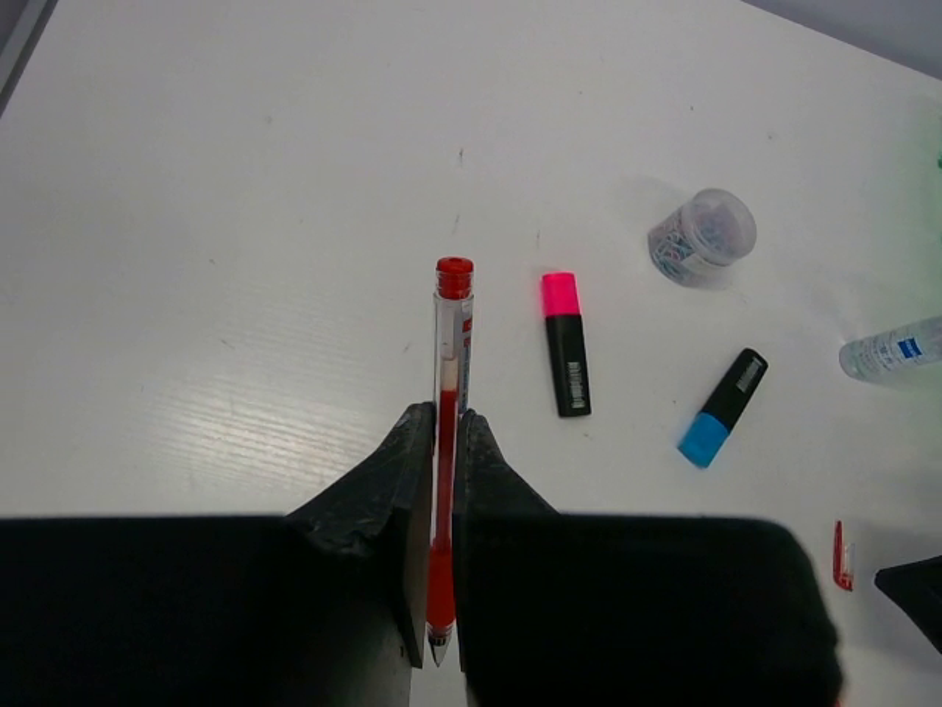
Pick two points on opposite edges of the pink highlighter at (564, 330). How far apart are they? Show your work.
Real size ≈ 10.3 cm
Endpoints: (557, 273), (576, 415)
Apparent size = √((576 − 557)² + (415 − 273)²) = 143 px
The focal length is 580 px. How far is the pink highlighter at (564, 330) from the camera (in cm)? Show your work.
Distance = focal length × real size / apparent size = 580 × 10.3 / 143 = 41.8 cm
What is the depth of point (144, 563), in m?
0.032
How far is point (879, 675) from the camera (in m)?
0.423
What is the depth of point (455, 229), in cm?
42.6
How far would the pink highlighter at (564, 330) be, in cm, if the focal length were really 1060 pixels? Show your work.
Distance = focal length × real size / apparent size = 1060 × 10.3 / 143 = 76.3 cm
